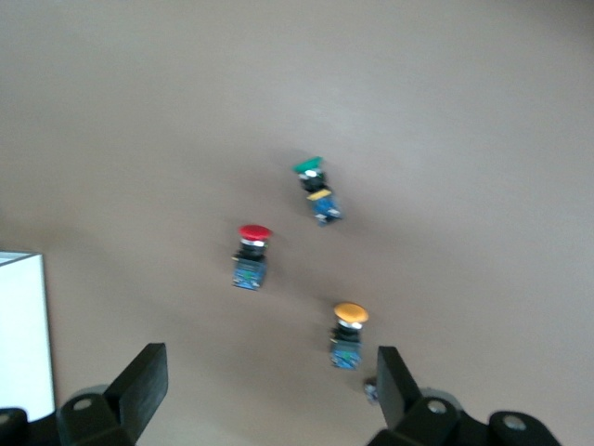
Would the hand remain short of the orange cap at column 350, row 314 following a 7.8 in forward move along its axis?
Yes
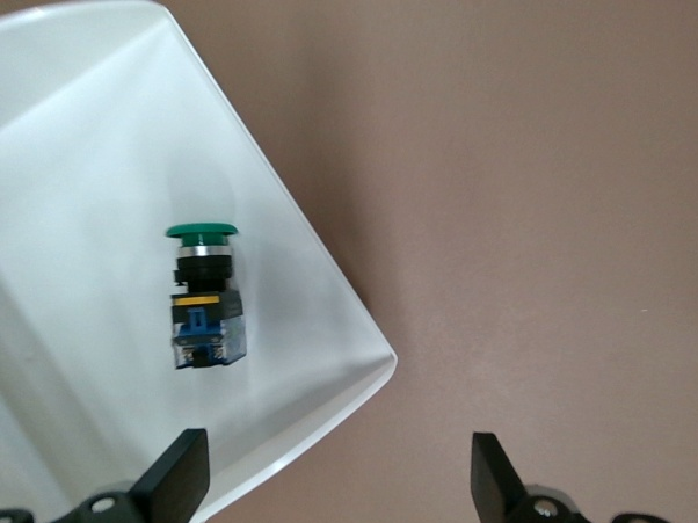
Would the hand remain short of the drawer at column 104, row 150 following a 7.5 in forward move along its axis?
No
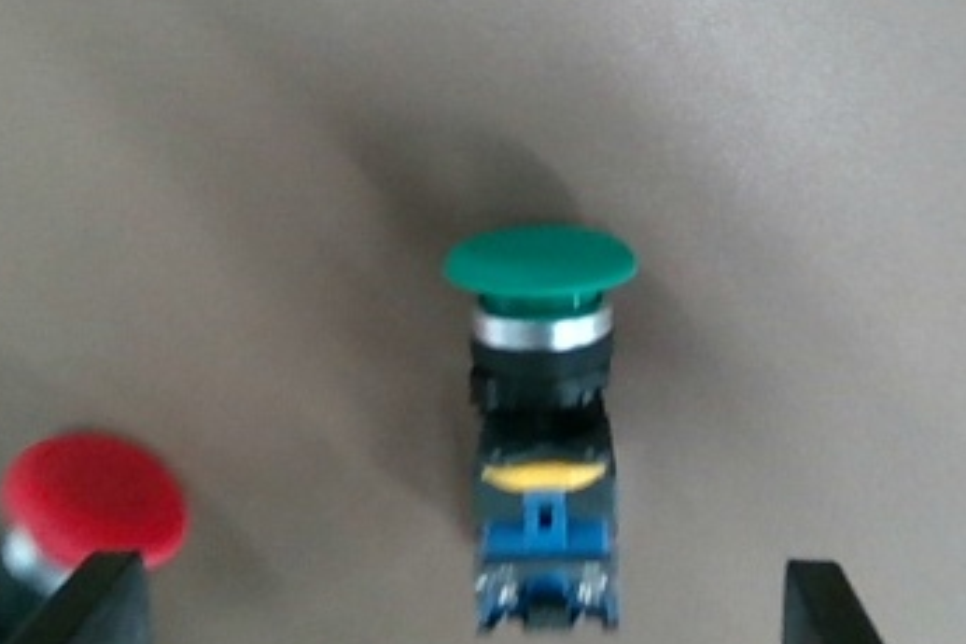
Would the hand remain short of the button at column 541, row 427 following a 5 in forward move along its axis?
No
